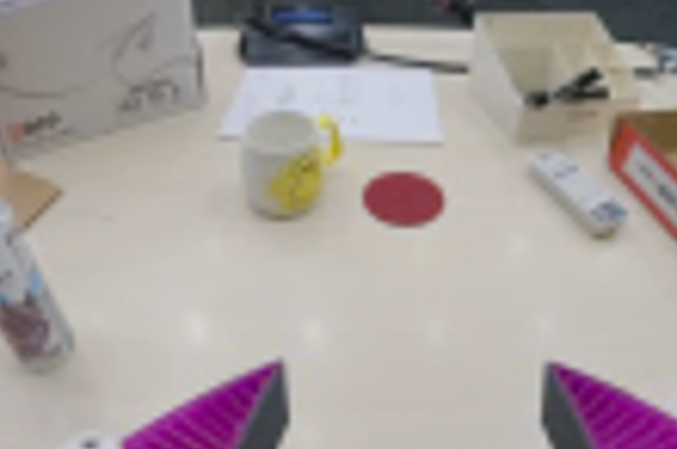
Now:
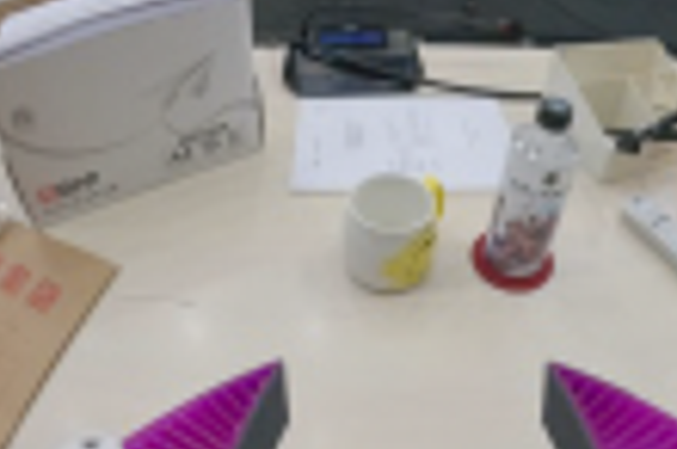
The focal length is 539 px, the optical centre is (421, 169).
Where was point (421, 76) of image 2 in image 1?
[364, 50]
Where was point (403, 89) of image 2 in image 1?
[344, 61]
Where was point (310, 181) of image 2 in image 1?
[236, 129]
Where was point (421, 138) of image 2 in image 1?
[348, 99]
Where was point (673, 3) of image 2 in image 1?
[667, 10]
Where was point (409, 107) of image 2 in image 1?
[344, 75]
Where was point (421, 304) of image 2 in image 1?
[307, 229]
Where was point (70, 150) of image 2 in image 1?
[37, 92]
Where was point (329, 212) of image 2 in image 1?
[247, 154]
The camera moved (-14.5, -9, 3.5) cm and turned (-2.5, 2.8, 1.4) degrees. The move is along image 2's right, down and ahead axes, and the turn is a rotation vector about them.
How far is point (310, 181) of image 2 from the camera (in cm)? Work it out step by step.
In image 1: (236, 129)
Lens distortion: too large to triangulate
Depth ≈ 63.2 cm
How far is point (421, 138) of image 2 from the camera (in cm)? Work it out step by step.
In image 1: (348, 99)
Lens distortion: small
Corrected for the turn = (348, 99) rotated by (2.5, -2.8, -1.4) degrees = (318, 76)
Disparity in x = 318 - 421 = -103 px
Pixels from centre = 318 - 421 = -103 px
Depth = (focal length × move right - pixels from centre × move ahead) / disparity = (539 × (-14.5) - (-103) × 3.5) / (-103) = (-7815.5 - (-360.5)) / (-103) = -7455 / (-103) = 72.4 cm
